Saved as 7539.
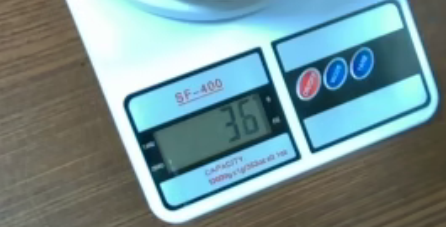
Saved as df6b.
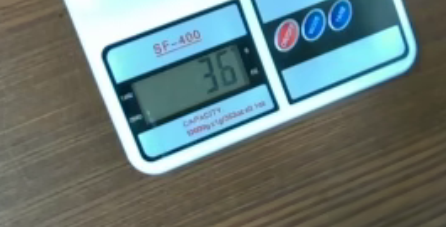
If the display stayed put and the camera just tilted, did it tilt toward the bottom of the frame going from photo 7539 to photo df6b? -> yes
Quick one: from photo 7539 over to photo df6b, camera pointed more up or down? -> down
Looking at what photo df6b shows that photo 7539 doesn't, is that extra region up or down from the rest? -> down
